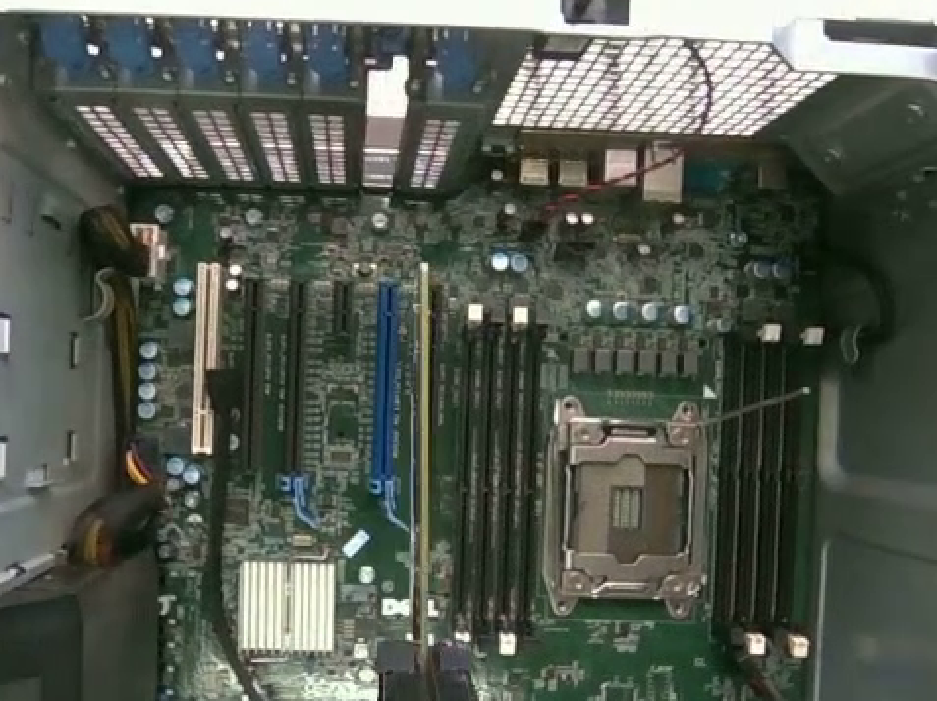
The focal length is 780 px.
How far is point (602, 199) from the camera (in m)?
0.36
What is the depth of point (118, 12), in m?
0.21
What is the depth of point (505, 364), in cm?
36.2
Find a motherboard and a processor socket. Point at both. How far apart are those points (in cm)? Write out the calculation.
Motherboard: at (519, 436), depth: about 36.3 cm
Processor socket: at (623, 509), depth: about 36.3 cm
Gap in the image plane: about 6.0 cm
Depth gap = 36.3 - 36.3 = 0.0 cm
Straight-line distance = sqrt(gap in the image plane^2 + depth gap^2) = sqrt(6.0^2 + 0.0^2) = 6.0 cm
